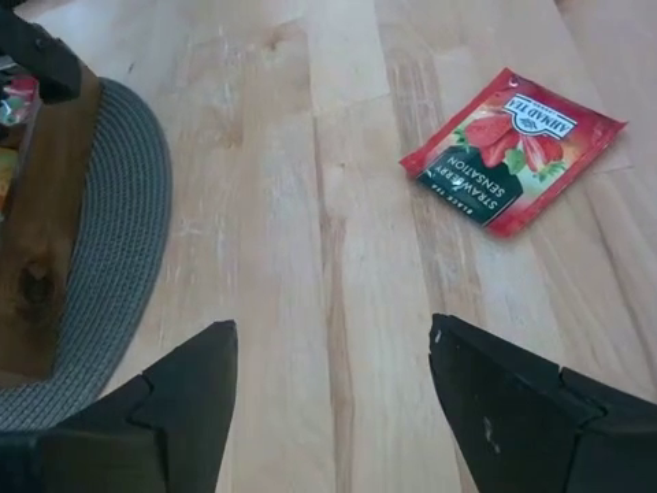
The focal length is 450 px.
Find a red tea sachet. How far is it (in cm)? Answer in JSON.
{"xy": [513, 148], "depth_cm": 20.6}
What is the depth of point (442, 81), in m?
0.24
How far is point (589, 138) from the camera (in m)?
0.20
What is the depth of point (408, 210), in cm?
21.8
